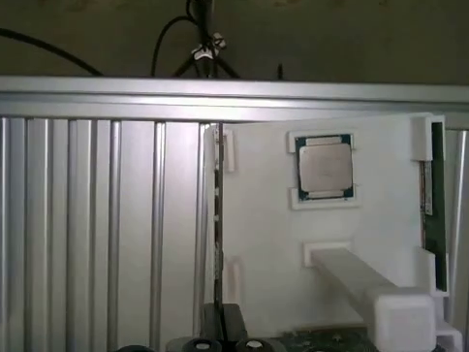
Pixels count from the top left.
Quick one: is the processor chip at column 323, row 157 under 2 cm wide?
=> Nope.
